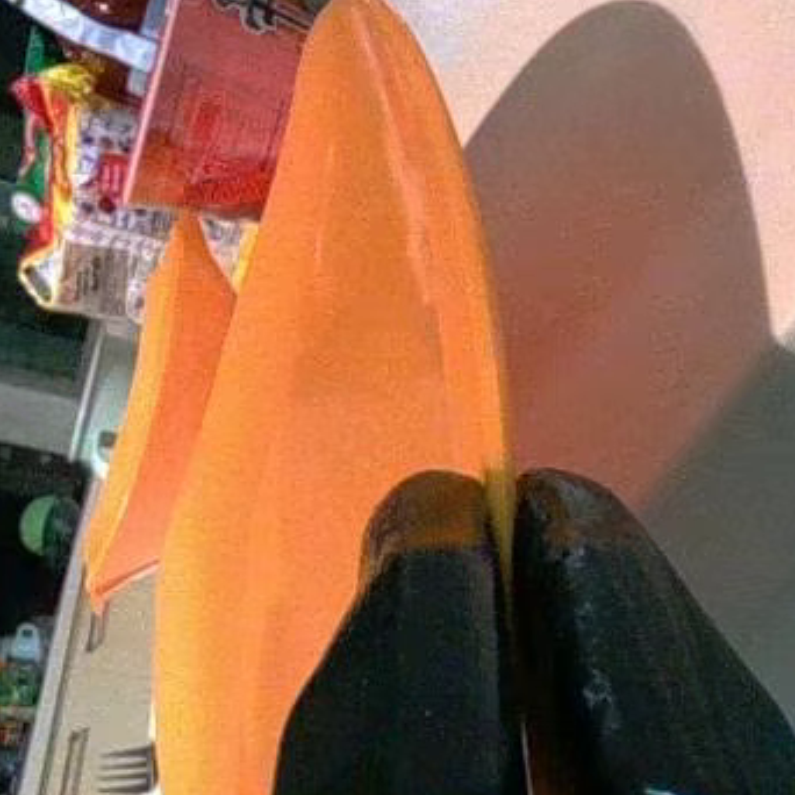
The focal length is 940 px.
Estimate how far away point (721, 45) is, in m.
0.138
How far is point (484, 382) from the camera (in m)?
0.105
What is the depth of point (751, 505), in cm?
13.8
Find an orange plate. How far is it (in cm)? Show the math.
Position in the image: (189, 298)
Endpoints: (118, 587), (204, 244)
Apparent span = √((204 - 118)² + (587 - 244)²) = 354 px
True span ≈ 14.6 cm
Distance = focal length · true span / apparent span = 940 · 14.6 / 354 = 38.8 cm
